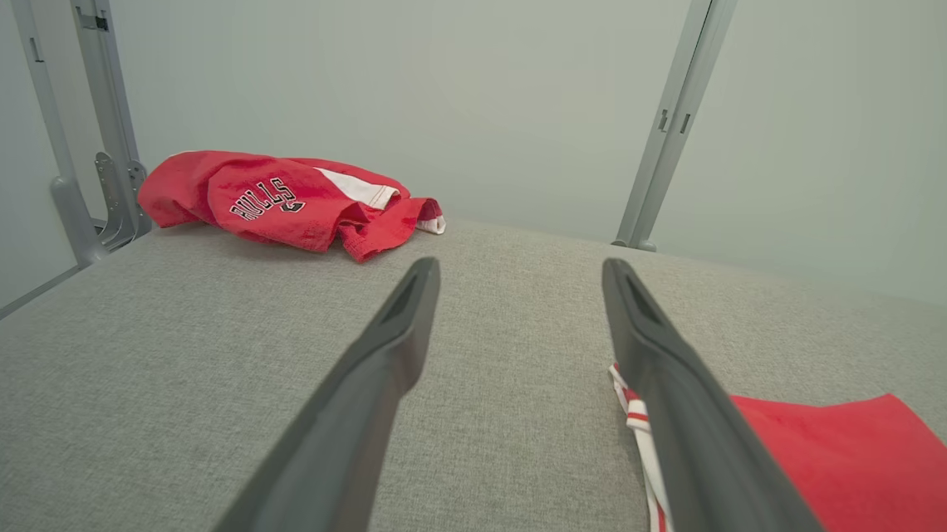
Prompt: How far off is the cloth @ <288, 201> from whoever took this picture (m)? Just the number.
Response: 0.369

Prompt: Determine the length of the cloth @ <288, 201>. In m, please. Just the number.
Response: 0.280

